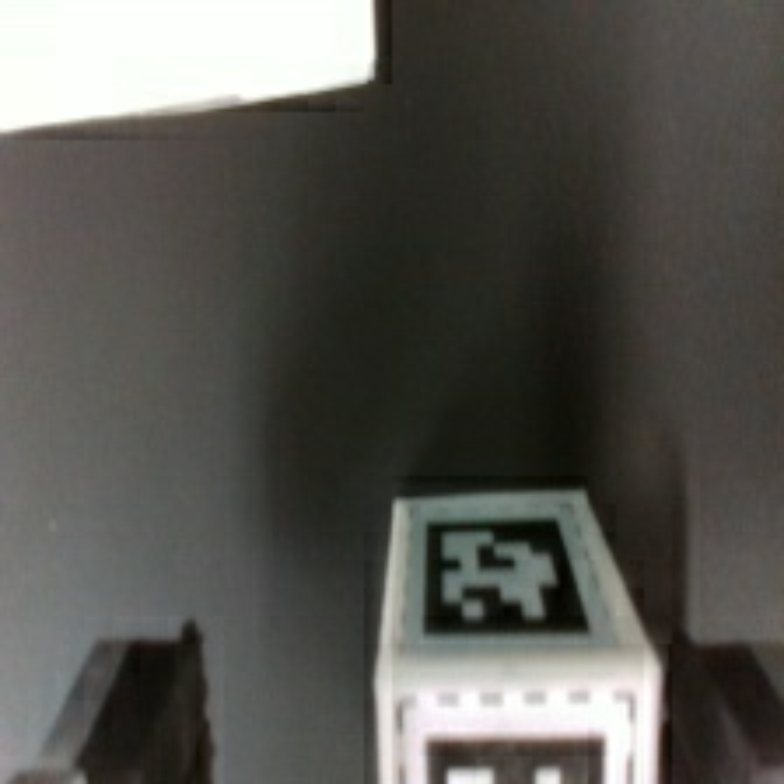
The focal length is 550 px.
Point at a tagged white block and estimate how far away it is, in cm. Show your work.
Position in the image: (512, 645)
Opposite edges: (383, 637), (645, 637)
Apparent span = 645 - 383 = 262 px
Actual span ≈ 3.0 cm
Distance from the camera = focal length × actual span / apparent span = 550 × 3.0 / 262 = 6.3 cm
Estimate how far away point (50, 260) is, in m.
0.09
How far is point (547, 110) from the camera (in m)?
0.08
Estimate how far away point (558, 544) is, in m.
0.08
